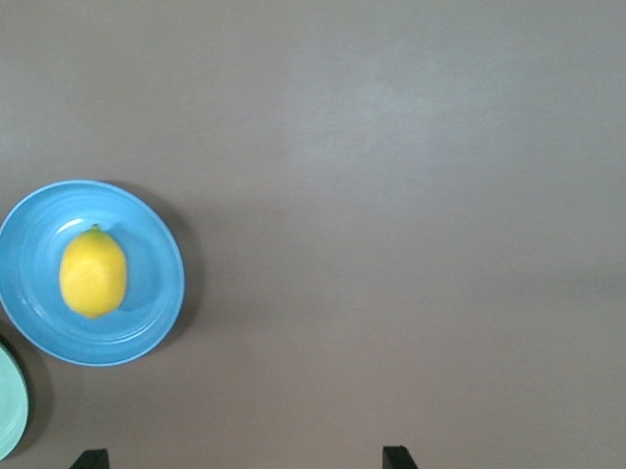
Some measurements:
To centre the lemon in the photo, should the camera be panned left or right?
left

Would nudging the lemon a little to the left in the camera's view make the gap between the lemon and the gripper smaller or larger?
larger

Would you be wrong to say the blue plate seen at (x=151, y=306) is in neither the centre nor the right of the picture?
no

